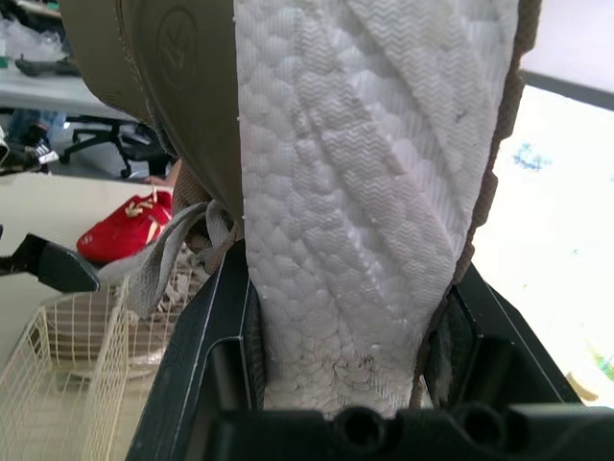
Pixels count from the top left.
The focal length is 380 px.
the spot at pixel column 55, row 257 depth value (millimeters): 255
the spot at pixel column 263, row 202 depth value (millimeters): 60
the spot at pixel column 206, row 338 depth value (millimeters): 59
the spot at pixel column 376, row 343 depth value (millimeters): 68
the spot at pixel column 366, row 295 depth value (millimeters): 62
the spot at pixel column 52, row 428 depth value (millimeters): 320
